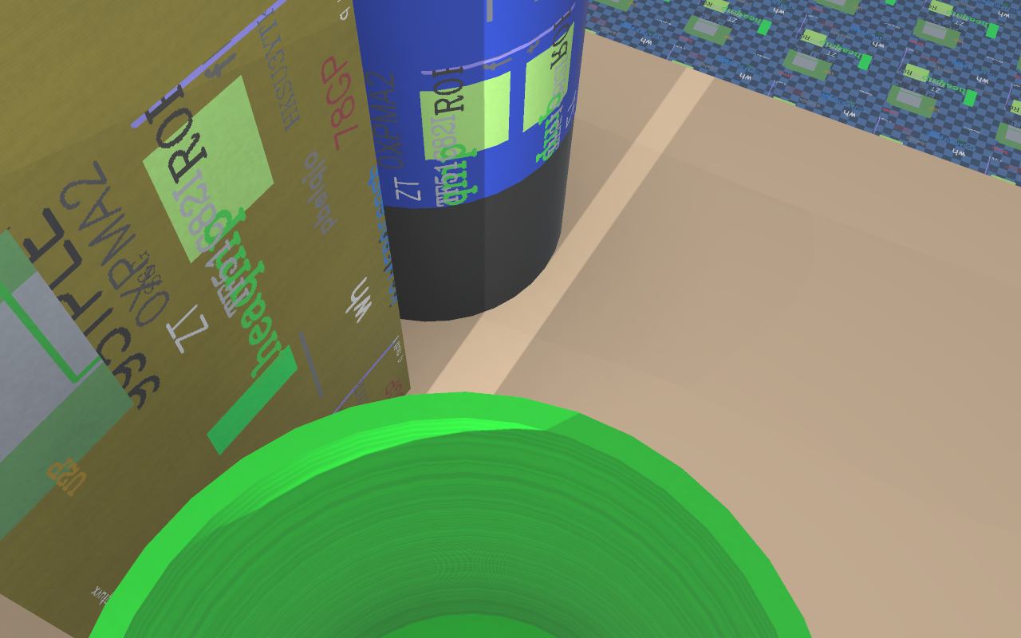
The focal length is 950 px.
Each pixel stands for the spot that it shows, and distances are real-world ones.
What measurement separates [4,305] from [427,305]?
0.116m

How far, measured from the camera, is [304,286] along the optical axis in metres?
0.134

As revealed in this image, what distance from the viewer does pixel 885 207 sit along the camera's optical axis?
22.3 cm

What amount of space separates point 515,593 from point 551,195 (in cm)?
7.8

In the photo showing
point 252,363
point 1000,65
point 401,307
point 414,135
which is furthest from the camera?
point 1000,65

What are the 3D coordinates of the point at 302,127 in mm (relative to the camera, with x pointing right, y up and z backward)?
(-25, 23, -114)

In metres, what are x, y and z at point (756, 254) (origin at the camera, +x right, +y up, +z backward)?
(0.056, 0.015, -0.215)

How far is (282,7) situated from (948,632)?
0.512 feet

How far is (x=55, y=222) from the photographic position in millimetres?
87

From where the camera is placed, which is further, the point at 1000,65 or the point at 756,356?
the point at 1000,65

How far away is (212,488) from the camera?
0.093 meters

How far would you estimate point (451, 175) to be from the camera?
163mm

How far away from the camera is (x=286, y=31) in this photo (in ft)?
0.335

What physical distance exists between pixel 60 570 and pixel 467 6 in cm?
9.1

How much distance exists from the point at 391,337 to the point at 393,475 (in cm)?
6.5

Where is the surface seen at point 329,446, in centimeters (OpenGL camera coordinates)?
(-1.9, -1.3, -9.7)

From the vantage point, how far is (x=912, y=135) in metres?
1.481

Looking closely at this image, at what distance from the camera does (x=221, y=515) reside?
93mm

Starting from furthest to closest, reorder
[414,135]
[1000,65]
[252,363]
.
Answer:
[1000,65] > [414,135] > [252,363]

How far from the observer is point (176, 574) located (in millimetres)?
92

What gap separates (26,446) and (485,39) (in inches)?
3.25
